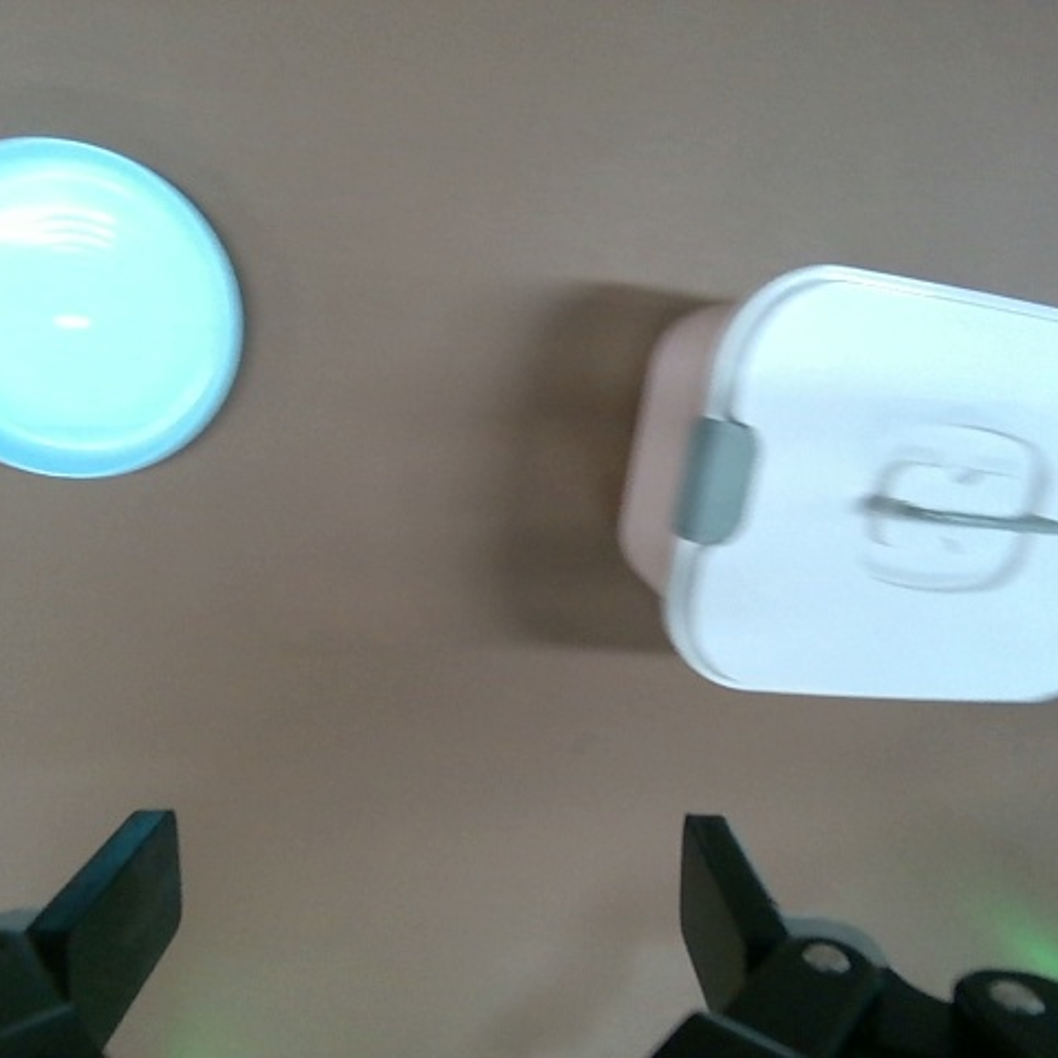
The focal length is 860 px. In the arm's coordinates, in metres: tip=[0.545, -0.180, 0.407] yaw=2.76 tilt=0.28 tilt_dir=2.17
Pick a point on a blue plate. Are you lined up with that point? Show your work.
Blue plate: pixel (58, 296)
Where the gripper would land: (317, 488)
Error right in the picture ~ -0.139 m
Error up in the picture ~ 0.122 m
Picture right, in the arm's axes = (cos(yaw), sin(yaw)) = (cos(2.76), sin(2.76)) = (-0.928, 0.372)
Picture up, in the arm's axes = (-sin(yaw), cos(yaw)) = (-0.372, -0.928)
Move = error right * picture right + error up * picture up = -0.139 * (-0.928, 0.372) + 0.122 * (-0.372, -0.928) = (0.084, -0.165) m
New position = tip + move = (0.545, -0.180) + (0.084, -0.165) = (0.629, -0.345) m
Length of the move = sqrt(0.084**2 + (-0.165)**2) = 0.185 m
Lined up (within 0.02 m)? 0.185 >= 0.02, so no
